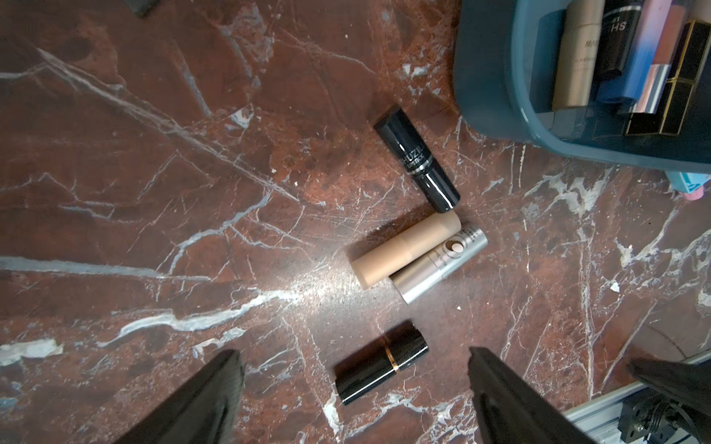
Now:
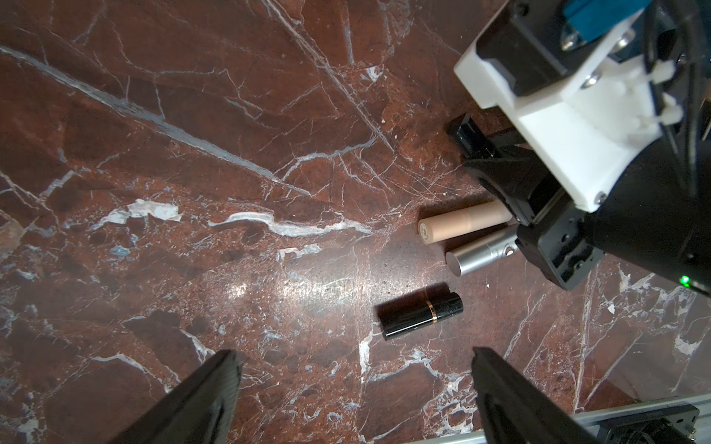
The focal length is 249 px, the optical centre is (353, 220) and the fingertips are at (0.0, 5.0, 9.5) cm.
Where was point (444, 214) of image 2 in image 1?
[373, 250]
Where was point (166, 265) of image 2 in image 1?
[67, 400]
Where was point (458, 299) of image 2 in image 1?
[420, 339]
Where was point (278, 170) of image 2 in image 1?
[160, 264]
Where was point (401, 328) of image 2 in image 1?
[364, 386]
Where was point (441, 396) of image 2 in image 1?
[433, 428]
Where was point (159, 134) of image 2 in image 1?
out of view
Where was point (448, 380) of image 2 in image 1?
[436, 411]
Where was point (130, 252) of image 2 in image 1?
[19, 400]
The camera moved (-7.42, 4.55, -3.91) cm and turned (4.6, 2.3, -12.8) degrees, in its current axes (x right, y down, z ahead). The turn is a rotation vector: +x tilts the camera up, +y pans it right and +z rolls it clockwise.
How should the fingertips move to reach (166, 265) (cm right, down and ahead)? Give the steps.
Same point in image 1: (67, 400)
Lens distortion: small
Without the rotation = (67, 400) rotated by (-4.6, -2.3, 12.8) degrees = (-14, 364)
Shift in x = -14 - 166 = -180 px
Pixels from centre = -14 - 353 = -367 px
Depth = (focal length × move right - pixels from centre × move ahead) / shift = (249 × (-7.42) - (-367) × (-3.91)) / (-180) = (-1847.58 - 1434.97) / (-180) = -3282.55 / (-180) = 18.2 cm
Right of the camera ≈ -13.7 cm
Down from the camera ≈ 3.1 cm
From the fingertips = (right, down, depth) - fingertips = (-13.7, 3.1, 18.2) - (0.0, 5.0, 9.5) = (-13.7, -1.9, 8.7) cm
If I closed now, would that point be between the fingertips? no
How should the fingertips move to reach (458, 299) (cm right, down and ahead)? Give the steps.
Same point in image 1: (420, 339)
Lens distortion: small
Without the rotation = (420, 339) rotated by (-4.6, -2.3, 12.8) degrees = (381, 375)
Shift in x = 381 - 458 = -77 px
Pixels from centre = 381 - 353 = 28 px
Depth = (focal length × move right - pixels from centre × move ahead) / shift = (249 × (-7.42) - 28 × (-3.91)) / (-77) = (-1847.58 - (-109.48)) / (-77) = -1738.1 / (-77) = 22.6 cm
Right of the camera ≈ 9.5 cm
Down from the camera ≈ 6.7 cm
From the fingertips = (right, down, depth) - fingertips = (9.5, 6.7, 22.6) - (0.0, 5.0, 9.5) = (9.5, 1.7, 13.1) cm
If I closed now, would that point be between the fingertips? no
